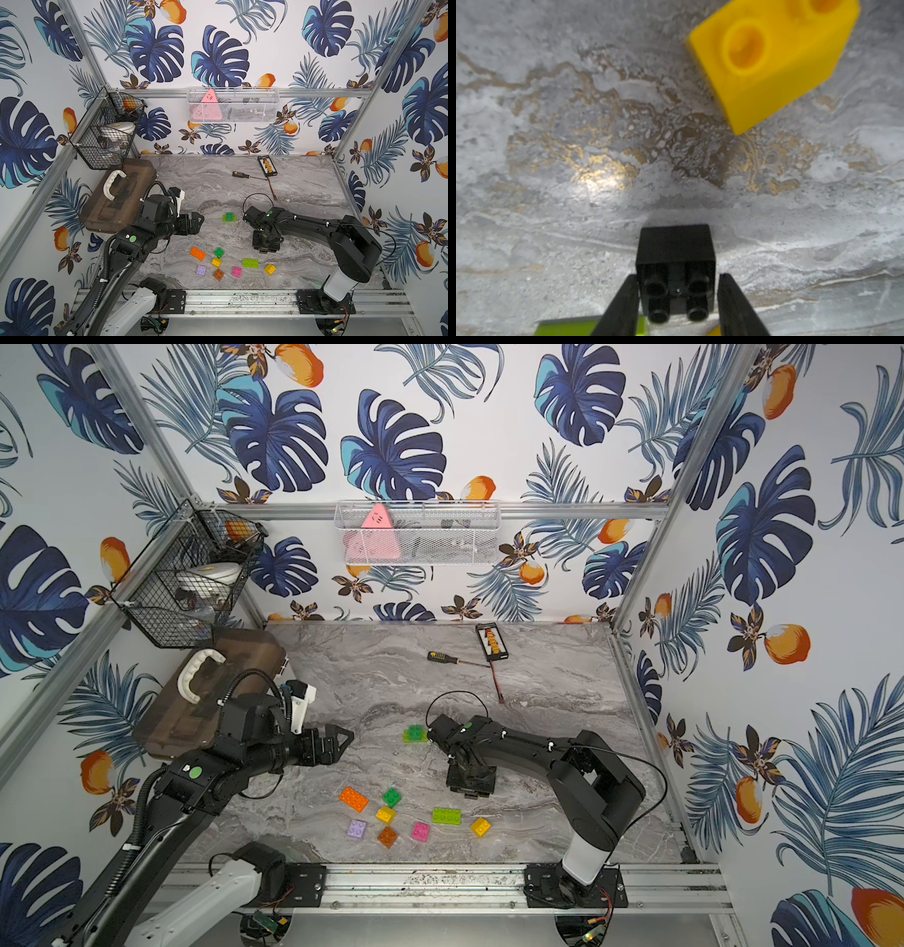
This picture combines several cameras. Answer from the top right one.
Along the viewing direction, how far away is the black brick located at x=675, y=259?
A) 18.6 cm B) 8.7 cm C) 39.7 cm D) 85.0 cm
B

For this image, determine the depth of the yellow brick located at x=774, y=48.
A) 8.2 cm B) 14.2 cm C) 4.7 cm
C

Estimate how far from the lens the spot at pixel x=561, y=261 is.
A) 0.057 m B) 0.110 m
B

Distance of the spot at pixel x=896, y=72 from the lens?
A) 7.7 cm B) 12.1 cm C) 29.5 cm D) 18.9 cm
A

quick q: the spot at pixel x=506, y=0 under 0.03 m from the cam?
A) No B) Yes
A

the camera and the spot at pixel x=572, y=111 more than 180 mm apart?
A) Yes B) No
B

